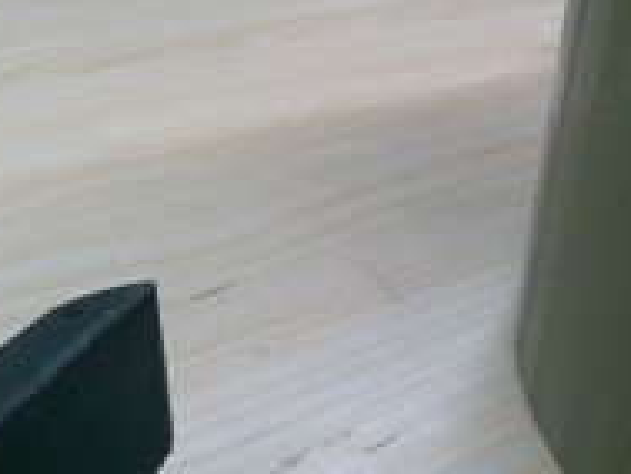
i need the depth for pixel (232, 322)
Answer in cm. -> Roughly 19.3 cm.
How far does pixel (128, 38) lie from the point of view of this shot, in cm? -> 32.5 cm or so.
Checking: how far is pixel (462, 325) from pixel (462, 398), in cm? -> 2.5 cm or so.
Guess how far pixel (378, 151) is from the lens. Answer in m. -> Roughly 0.263 m from the viewpoint.
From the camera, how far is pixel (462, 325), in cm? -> The depth is 19.4 cm.
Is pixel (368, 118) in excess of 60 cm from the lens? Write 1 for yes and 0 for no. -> 0
